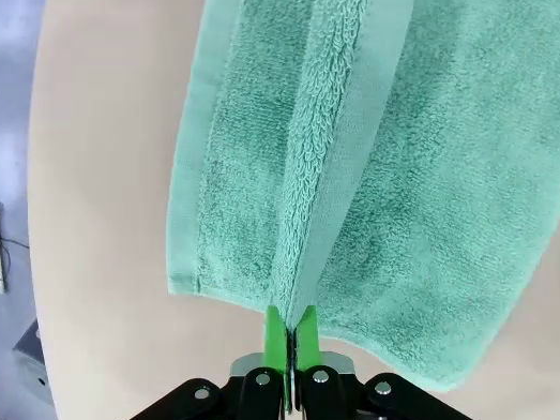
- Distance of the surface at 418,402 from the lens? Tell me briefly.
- The camera is 8.9 cm from the surface at 418,402.
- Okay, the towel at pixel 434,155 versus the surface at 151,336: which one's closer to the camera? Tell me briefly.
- Should be the towel at pixel 434,155.
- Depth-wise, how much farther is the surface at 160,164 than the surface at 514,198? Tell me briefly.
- Roughly 3.8 cm.
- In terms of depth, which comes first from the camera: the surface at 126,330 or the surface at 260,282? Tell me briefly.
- The nearer one is the surface at 260,282.
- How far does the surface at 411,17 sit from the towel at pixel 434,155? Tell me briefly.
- Straight line: 5.8 cm.
